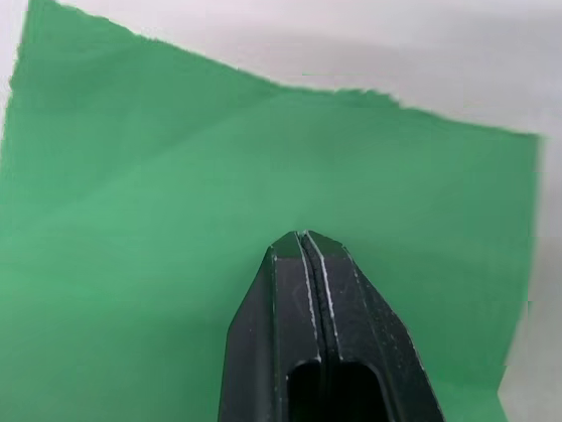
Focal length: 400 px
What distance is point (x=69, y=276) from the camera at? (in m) 0.096 metres
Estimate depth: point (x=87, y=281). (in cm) 9.5 centimetres
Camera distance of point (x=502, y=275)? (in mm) 94 millimetres
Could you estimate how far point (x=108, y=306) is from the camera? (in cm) 9.3 centimetres
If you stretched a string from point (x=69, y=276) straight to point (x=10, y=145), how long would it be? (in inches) 1.6 inches
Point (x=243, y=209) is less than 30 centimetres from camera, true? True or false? true
